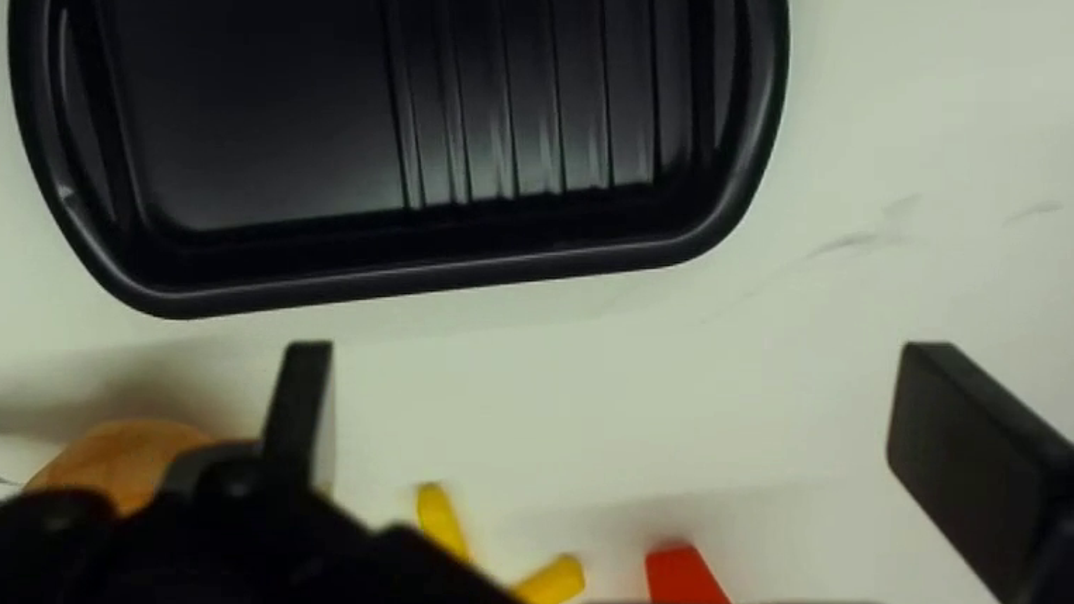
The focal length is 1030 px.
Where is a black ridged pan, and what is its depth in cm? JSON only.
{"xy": [401, 285], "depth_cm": 37.3}
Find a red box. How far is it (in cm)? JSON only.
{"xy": [683, 577], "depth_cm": 42.6}
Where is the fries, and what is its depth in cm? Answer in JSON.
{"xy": [549, 584], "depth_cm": 43.9}
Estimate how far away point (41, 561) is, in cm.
10.1
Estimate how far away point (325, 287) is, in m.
0.37
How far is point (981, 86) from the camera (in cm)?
37.0
